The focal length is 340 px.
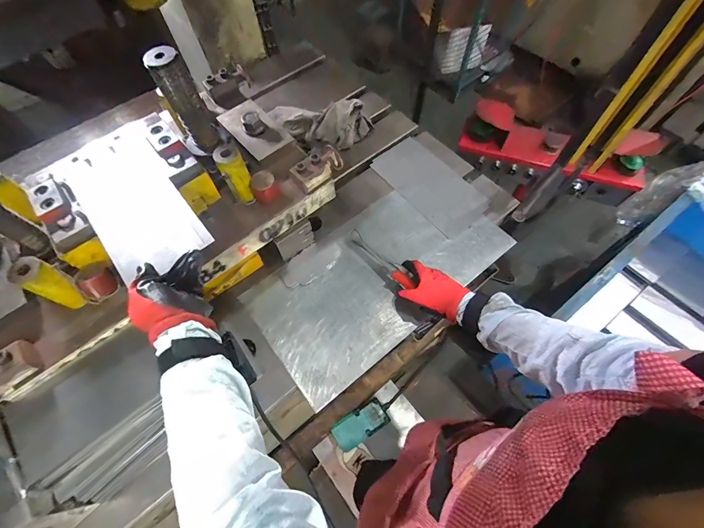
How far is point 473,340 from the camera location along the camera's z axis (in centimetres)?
51.1

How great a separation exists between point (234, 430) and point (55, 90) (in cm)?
240.0

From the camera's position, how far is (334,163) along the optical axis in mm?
598

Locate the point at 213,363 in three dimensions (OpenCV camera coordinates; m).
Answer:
(-0.141, 0.101, 0.343)

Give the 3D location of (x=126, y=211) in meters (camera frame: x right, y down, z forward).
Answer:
(-0.326, -0.076, 0.486)

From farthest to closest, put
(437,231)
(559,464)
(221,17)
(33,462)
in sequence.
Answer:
(221,17)
(437,231)
(33,462)
(559,464)

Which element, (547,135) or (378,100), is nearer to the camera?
(378,100)

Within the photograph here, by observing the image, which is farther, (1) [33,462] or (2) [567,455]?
(1) [33,462]

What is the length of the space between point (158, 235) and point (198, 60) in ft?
2.391

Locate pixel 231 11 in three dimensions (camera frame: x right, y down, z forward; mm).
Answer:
(-307, -643, 855)

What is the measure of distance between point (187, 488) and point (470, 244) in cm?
60.0

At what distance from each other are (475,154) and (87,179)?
109.5 centimetres

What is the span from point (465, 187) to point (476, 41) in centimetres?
187.1

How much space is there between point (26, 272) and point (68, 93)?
2.034 metres

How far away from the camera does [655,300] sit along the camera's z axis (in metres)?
1.266

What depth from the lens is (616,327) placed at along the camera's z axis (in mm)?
1325

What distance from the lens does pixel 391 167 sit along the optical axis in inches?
30.33

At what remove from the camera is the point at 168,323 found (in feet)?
1.155

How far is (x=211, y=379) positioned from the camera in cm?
33.4

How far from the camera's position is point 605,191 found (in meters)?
1.129

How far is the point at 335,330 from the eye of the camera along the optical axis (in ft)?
2.011

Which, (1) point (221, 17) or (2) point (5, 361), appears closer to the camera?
(2) point (5, 361)

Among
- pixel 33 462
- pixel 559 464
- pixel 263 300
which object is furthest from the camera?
pixel 263 300
